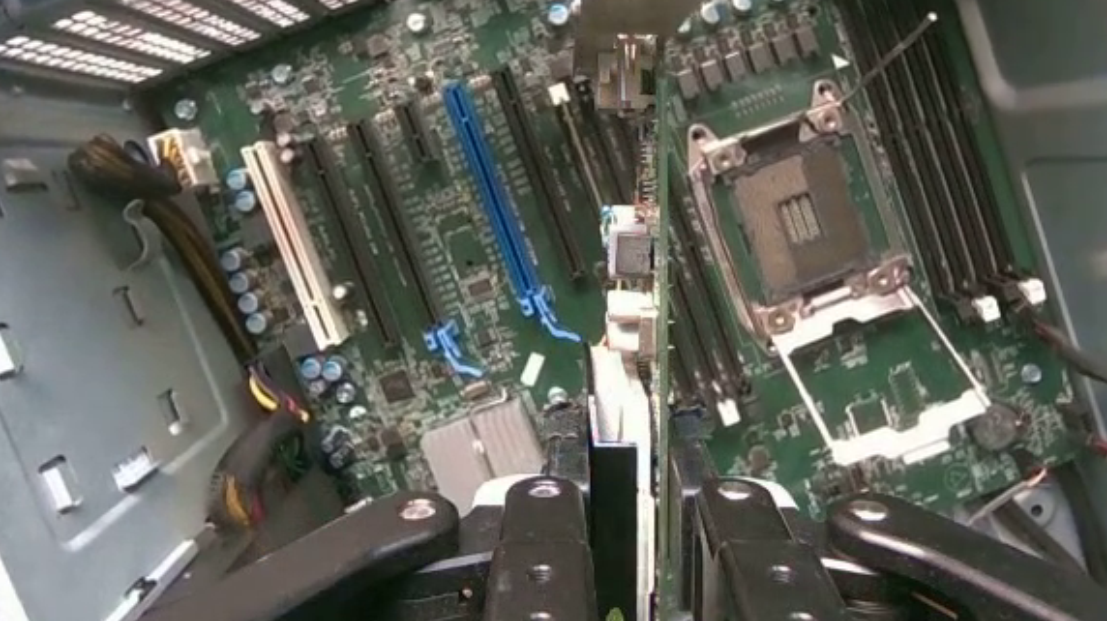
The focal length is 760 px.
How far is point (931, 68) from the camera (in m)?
0.318
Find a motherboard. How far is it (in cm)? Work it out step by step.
Location: (420, 169)
Endpoints: (294, 368), (982, 103)
Span in pixels = √((982 − 294)² + (368 − 103)²) = 737 px
Physical span ≈ 30.8 cm
Distance = focal length × physical span / span in pixels = 760 × 30.8 / 737 = 31.8 cm
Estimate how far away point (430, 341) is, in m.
0.309
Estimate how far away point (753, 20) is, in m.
0.315
